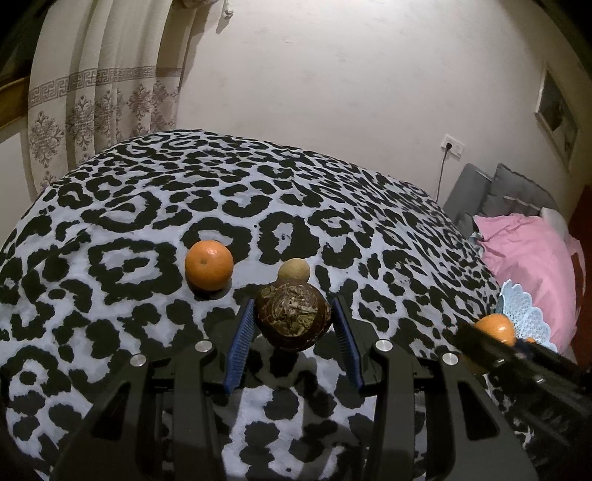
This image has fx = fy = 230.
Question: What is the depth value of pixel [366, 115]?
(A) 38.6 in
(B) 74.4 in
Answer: A

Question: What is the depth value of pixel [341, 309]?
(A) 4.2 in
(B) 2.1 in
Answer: A

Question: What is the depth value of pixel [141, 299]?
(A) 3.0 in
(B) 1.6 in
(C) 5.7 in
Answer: C

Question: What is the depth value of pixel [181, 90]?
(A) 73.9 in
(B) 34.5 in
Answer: B

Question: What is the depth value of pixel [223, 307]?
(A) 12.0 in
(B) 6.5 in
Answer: B

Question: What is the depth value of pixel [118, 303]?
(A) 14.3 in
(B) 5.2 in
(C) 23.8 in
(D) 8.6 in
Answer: B

